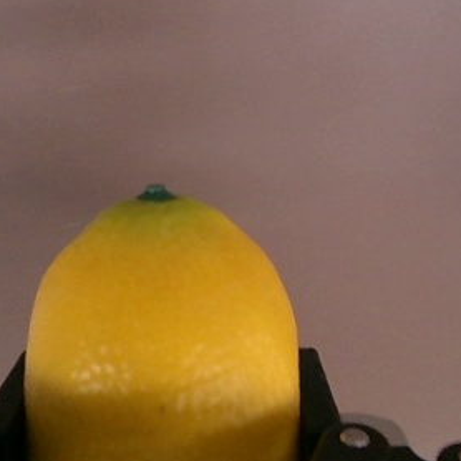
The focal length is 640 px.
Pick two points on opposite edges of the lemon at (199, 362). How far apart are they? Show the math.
Actual span ≈ 5.2 cm
Opposite edges: (27, 362), (297, 362)
Span in pixels = 297 - 27 = 270 px
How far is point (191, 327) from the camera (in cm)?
11.3
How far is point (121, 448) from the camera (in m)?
0.107
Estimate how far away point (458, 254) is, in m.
0.377
